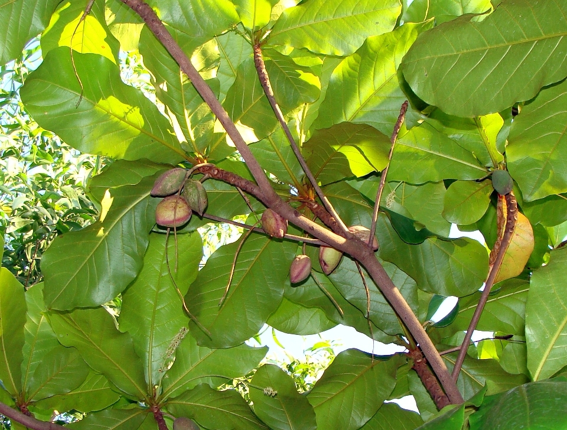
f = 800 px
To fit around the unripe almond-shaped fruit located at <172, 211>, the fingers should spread 40mm.
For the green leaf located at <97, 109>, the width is 119mm.
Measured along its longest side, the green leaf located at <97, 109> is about 231mm.
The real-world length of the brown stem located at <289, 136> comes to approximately 264mm.
